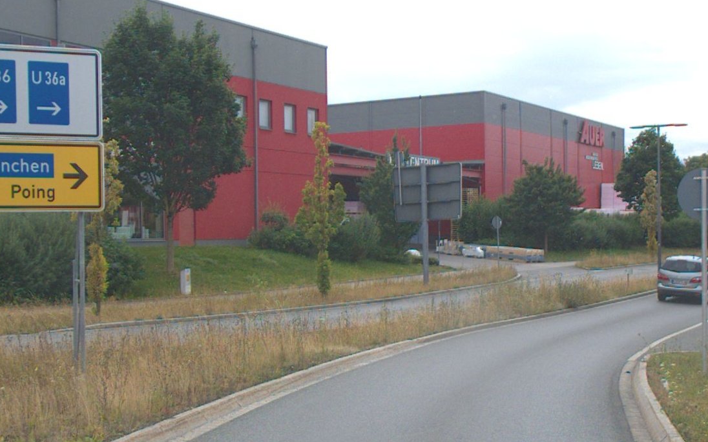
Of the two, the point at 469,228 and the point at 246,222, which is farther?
the point at 469,228

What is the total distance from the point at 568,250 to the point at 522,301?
1807 inches

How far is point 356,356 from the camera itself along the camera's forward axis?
16.7m

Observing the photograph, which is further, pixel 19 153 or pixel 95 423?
pixel 19 153

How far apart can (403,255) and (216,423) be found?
4710 centimetres

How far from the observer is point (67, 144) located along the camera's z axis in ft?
35.4

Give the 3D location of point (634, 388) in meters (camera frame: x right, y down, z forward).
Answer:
(3.71, 2.11, 13.70)

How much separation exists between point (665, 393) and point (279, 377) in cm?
477

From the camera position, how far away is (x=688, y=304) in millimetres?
35449

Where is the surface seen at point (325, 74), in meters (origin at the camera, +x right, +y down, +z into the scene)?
(-1.67, -8.07, 60.55)

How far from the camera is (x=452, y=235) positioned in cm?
7713

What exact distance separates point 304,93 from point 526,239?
21.4m

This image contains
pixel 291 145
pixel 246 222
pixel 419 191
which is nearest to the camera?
pixel 419 191

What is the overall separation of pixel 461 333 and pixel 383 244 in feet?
118

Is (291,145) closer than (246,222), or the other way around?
(246,222)

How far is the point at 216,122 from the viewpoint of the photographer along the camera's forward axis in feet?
127

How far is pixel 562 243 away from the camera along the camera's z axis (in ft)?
245

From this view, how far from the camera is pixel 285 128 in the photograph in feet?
188

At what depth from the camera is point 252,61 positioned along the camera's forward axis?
179ft

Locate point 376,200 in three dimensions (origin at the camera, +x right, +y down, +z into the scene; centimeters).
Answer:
(124, -106, 5593)

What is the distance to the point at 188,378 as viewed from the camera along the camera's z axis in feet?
37.7

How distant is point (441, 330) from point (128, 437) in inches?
599

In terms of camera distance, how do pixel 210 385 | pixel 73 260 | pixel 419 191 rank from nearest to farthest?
pixel 210 385, pixel 73 260, pixel 419 191
